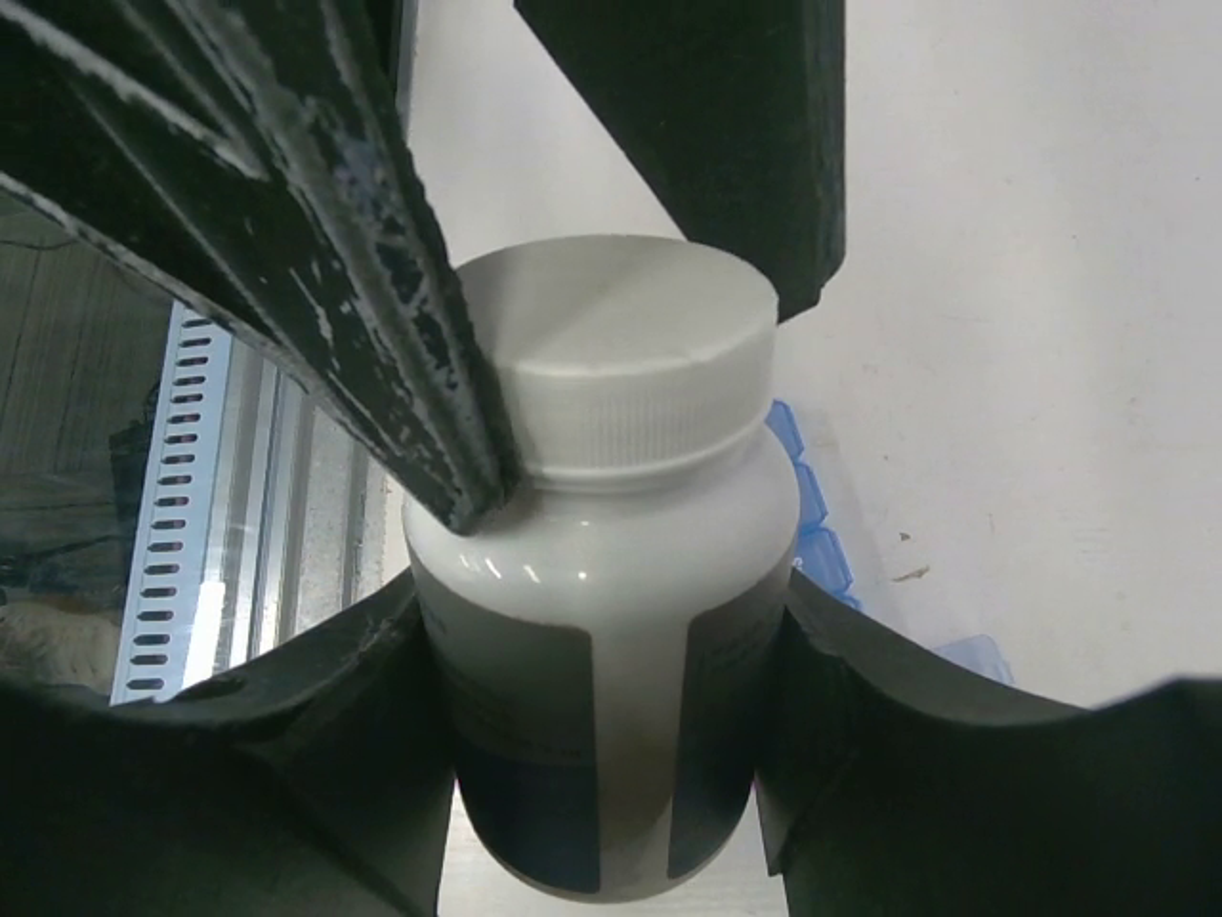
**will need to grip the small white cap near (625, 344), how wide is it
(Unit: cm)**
3 cm

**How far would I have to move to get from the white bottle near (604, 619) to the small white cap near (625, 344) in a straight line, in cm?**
3 cm

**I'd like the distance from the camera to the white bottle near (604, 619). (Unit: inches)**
3 in

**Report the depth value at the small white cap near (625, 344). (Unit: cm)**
7 cm

